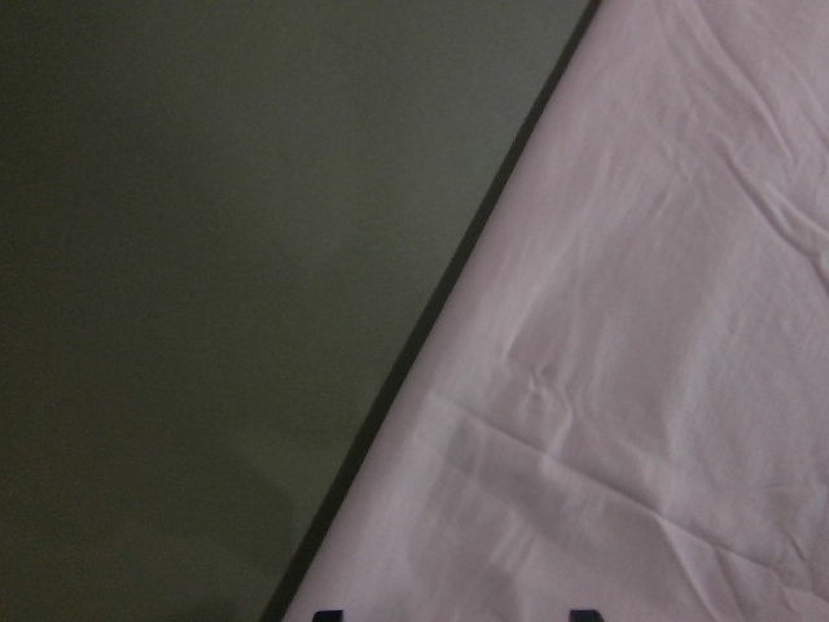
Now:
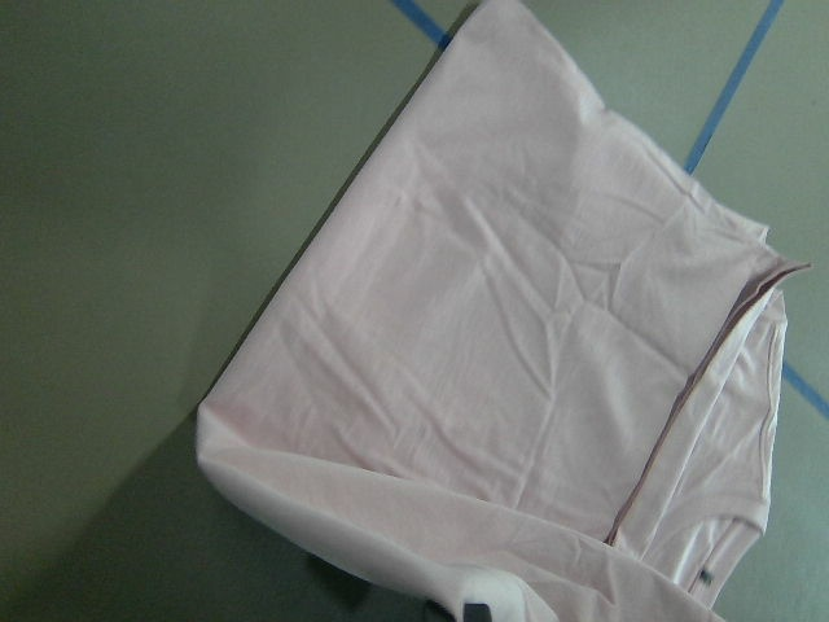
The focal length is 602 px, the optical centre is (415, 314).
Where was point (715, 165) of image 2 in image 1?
out of view
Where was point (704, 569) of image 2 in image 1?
out of view
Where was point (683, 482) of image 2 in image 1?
out of view
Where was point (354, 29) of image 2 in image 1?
out of view
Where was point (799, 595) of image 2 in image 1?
out of view
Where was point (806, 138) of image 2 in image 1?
out of view
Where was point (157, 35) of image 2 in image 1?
out of view
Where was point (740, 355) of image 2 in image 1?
out of view
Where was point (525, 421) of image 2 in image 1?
out of view
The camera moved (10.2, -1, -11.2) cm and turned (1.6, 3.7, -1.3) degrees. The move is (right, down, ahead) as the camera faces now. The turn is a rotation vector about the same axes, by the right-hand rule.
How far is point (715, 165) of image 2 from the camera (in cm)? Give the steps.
In image 1: out of view, so can't triangulate
Estimated depth: about 42.9 cm
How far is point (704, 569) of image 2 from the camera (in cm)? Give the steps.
In image 1: out of view, so can't triangulate
Estimated depth: about 42.3 cm
